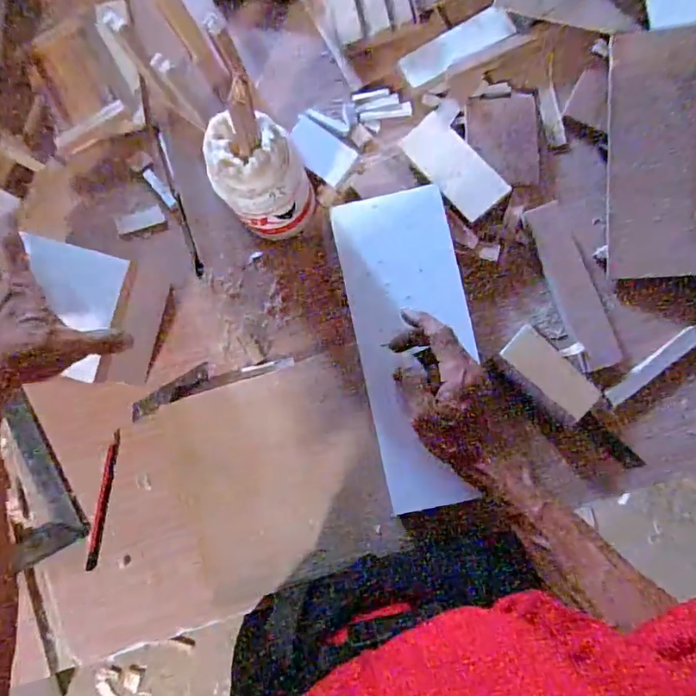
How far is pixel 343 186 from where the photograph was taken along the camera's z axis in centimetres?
55.2

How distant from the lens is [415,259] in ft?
1.66

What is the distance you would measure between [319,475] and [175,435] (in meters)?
0.15

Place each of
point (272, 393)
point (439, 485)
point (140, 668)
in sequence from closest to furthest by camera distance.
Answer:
point (439, 485) < point (272, 393) < point (140, 668)

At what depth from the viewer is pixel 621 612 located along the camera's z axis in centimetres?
34.7

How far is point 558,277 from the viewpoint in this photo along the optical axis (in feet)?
1.69

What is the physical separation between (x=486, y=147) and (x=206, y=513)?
1.540 feet

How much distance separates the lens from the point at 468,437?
16.41 inches

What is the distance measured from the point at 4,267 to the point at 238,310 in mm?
199

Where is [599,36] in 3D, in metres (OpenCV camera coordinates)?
(0.253, -0.313, 0.519)

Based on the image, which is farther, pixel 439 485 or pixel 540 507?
pixel 439 485

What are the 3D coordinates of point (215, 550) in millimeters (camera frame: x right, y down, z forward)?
(-132, 203, 526)

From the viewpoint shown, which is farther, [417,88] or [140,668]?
[140,668]

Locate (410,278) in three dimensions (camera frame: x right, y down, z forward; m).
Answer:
(0.060, -0.067, 0.502)

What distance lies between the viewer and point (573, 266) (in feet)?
1.68

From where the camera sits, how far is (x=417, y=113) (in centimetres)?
54.9

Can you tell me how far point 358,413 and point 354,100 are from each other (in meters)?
0.33

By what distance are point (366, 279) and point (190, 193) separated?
218 mm

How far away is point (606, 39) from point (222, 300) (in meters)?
0.47

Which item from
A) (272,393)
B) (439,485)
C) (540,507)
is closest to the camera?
(540,507)

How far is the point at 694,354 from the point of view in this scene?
0.50 m

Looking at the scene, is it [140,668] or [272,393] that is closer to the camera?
[272,393]

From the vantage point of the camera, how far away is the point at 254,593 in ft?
1.68
